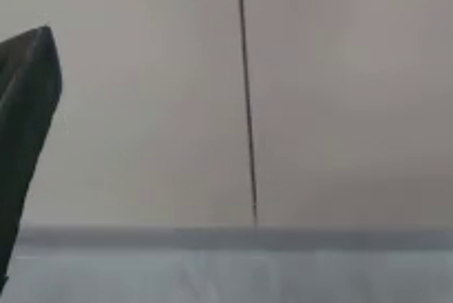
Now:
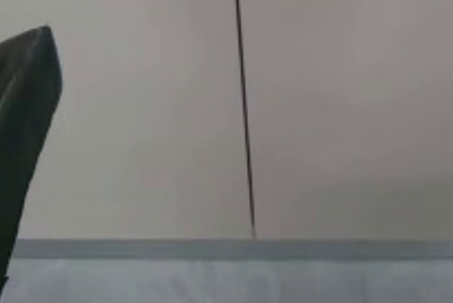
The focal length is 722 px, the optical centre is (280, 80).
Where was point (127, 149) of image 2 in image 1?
[131, 140]
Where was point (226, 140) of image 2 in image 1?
[229, 131]
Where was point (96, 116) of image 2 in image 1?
[101, 107]
